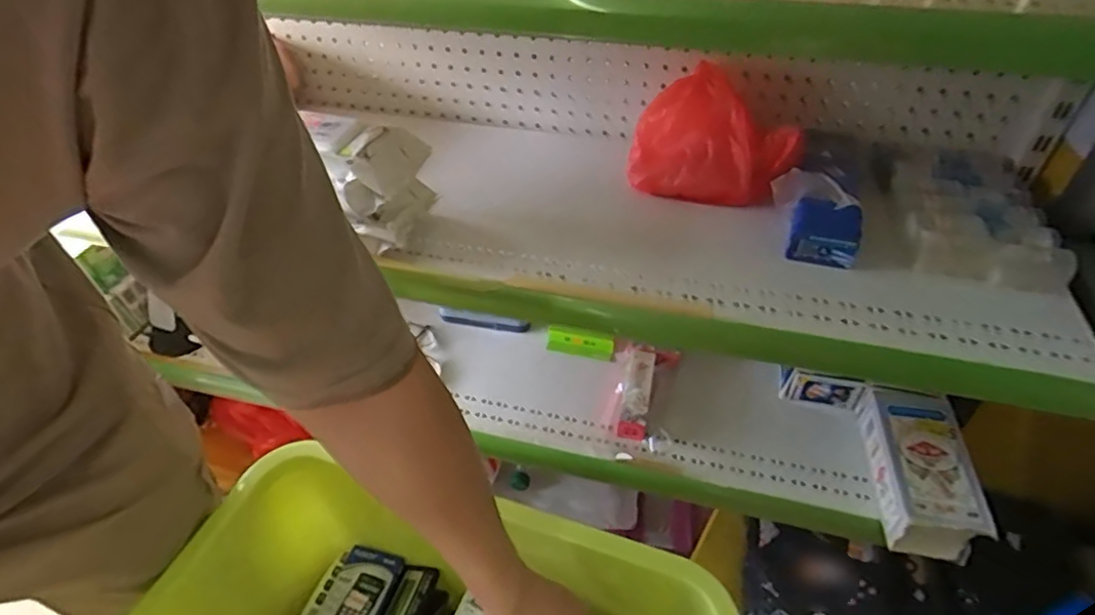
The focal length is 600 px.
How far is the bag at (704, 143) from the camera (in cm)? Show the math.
Endpoints: (646, 106), (769, 200)
Physical span ≈ 18.3 cm
Span in pixels = √((769 - 646)² + (200 - 106)²) = 155 px
Depth = focal length · physical span / span in pixels = 600 · 18.3 / 155 = 70.8 cm
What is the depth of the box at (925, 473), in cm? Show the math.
Endpoints: (903, 391), (947, 560)
Physical span ≈ 21.4 cm
Span in pixels = √((947 - 903)² + (560 - 391)²) = 175 px
Depth = focal length · physical span / span in pixels = 600 · 21.4 / 175 = 73.4 cm
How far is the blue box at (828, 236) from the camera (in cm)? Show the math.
Endpoints: (790, 224), (862, 237)
Physical span ≈ 7.8 cm
Span in pixels = √((862 - 790)² + (237 - 224)²) = 73 px
Depth = focal length · physical span / span in pixels = 600 · 7.8 / 73 = 64.1 cm
